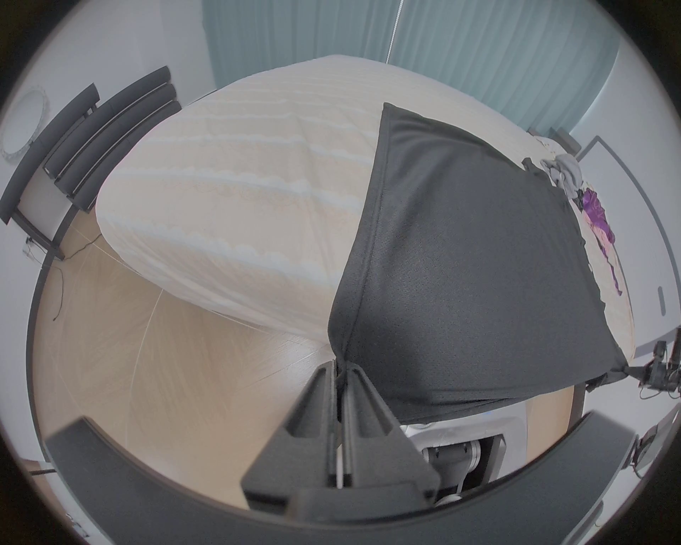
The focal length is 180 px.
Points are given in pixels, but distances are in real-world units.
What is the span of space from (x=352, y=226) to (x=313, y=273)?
5.3 centimetres

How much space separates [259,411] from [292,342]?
0.228 meters

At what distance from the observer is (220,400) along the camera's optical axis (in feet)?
1.349

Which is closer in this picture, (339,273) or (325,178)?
(339,273)

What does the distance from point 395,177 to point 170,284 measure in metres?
0.388

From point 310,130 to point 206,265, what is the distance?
0.708 feet

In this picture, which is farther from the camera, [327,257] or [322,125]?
[322,125]

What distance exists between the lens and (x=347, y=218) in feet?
0.525

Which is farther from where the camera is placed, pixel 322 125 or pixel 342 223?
pixel 322 125

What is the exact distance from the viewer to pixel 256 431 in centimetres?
39.4

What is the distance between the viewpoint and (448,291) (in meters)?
0.153

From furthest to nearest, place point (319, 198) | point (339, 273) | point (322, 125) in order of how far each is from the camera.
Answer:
point (322, 125) → point (319, 198) → point (339, 273)

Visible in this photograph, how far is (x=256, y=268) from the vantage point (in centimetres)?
14.8

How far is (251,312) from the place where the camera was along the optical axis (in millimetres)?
202

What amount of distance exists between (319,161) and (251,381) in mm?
559

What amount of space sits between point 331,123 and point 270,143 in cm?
10.3

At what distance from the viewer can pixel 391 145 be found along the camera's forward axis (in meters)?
0.204

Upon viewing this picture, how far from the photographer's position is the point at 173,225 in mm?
147

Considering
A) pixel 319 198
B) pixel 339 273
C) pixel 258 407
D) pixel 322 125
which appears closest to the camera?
pixel 339 273

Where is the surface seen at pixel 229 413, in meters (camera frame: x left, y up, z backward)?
(0.320, -0.409, -0.401)

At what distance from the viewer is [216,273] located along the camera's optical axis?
167mm

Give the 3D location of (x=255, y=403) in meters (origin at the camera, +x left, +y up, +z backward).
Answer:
(0.242, -0.372, -0.428)

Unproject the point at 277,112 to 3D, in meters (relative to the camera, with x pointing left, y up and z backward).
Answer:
(0.101, 0.260, -0.232)
